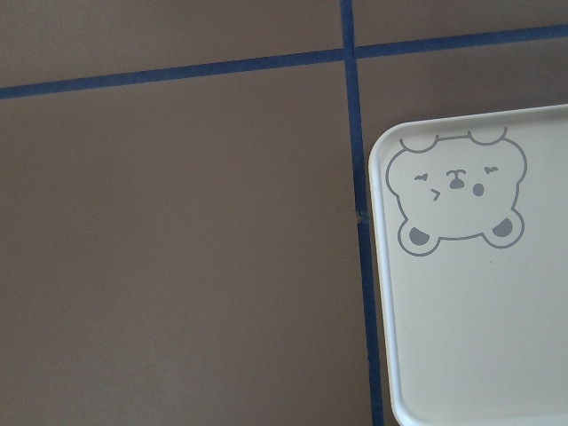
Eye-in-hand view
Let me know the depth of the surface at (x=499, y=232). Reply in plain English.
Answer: The depth is 0.341 meters.
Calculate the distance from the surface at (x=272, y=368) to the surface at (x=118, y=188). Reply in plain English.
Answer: My estimate is 0.209 meters.
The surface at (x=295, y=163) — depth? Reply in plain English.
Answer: Looks like 0.351 meters.
